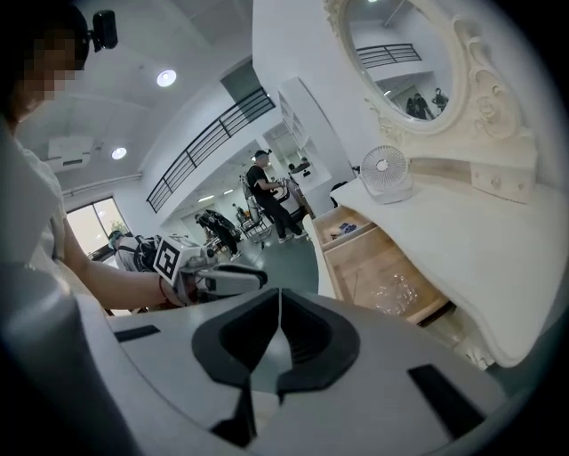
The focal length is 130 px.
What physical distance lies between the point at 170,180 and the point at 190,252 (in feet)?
19.623

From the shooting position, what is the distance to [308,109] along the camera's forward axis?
1.149m

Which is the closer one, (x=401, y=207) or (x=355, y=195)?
(x=401, y=207)

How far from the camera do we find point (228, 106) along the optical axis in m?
3.180

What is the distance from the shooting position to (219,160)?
3736 mm

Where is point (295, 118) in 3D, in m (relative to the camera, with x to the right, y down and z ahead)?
(0.136, -1.217, 1.288)

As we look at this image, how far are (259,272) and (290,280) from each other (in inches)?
62.27

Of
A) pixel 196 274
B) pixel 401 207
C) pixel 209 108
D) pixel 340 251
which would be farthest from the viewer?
pixel 209 108

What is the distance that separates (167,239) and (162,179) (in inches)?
244.17

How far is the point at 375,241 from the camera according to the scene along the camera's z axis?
1.402ft

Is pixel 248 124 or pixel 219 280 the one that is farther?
pixel 248 124

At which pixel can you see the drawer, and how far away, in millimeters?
[374,264], 385 millimeters

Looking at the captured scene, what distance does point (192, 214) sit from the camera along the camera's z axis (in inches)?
192.89

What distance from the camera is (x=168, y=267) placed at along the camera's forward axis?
174 millimetres

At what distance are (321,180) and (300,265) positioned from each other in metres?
1.174

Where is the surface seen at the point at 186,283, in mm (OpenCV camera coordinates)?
(-158, 95, 180)

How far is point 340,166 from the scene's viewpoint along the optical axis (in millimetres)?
1330

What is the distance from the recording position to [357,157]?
1035mm
